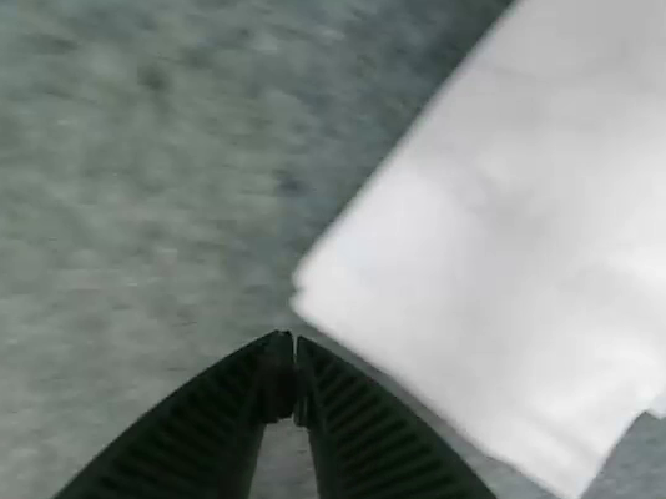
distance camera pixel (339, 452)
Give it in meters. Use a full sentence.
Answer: The camera sees pixel (339, 452) at a depth of 0.095 m.
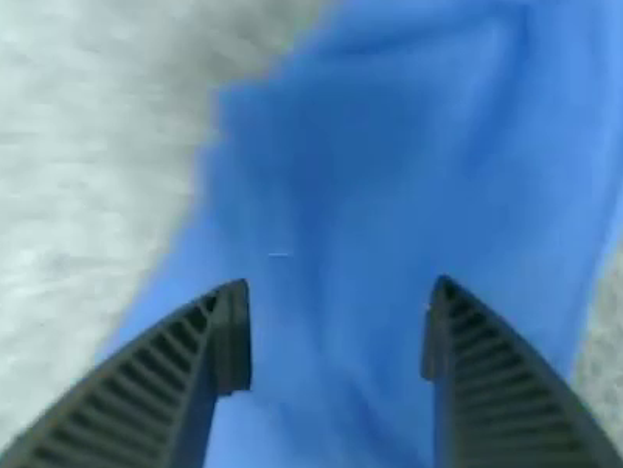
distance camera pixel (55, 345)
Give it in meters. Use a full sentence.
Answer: The camera sees pixel (55, 345) at a depth of 0.220 m.
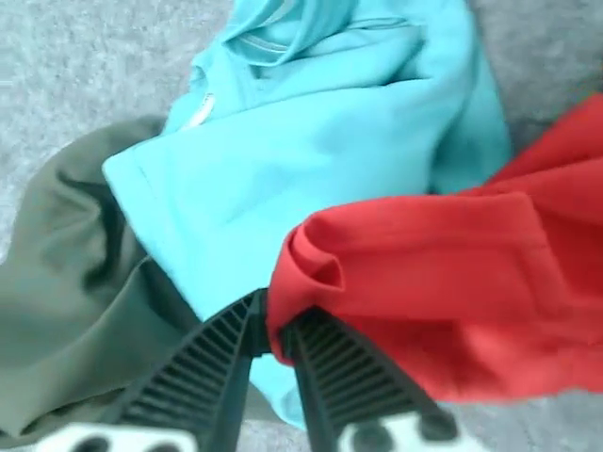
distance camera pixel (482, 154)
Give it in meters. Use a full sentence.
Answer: The camera sees pixel (482, 154) at a depth of 0.194 m.
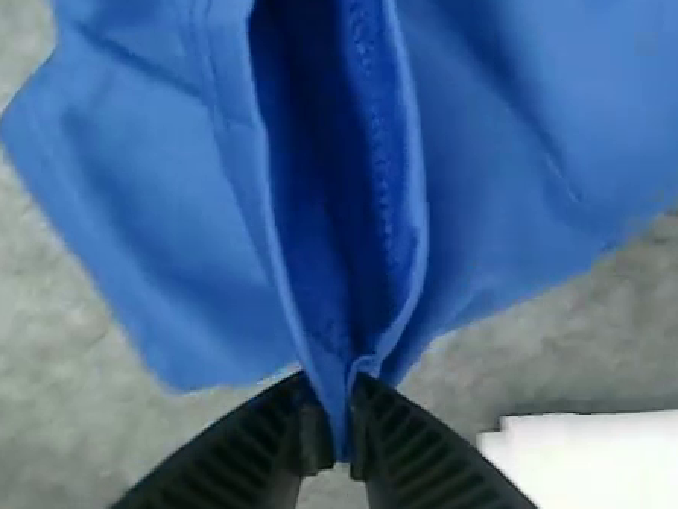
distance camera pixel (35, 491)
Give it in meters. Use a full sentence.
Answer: The camera sees pixel (35, 491) at a depth of 0.259 m.
